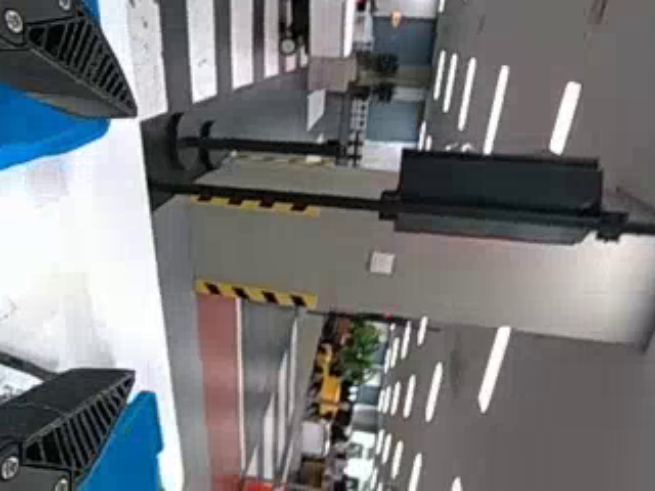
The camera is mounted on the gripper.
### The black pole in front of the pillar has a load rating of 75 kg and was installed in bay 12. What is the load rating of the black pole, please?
The black pole's load rating is given as 75 kg.

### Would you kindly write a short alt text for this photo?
Sideways view of a gripper over a white surface in a large indoor space with a pillar and strip lights.

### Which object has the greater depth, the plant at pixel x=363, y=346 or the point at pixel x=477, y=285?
plant

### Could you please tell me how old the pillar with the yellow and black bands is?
I'm sorry, but the photo doesn't show how old the pillar is.

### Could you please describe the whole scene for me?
The photo is turned sideways and shows a large indoor space with a wide pillar and rows of bright ceiling lights. Black gripper fingers with blue parts reach in over a white surface, and a black pole stands just beyond it. Further back there are striped floor markings, some greenery and what looks like a furnished area.

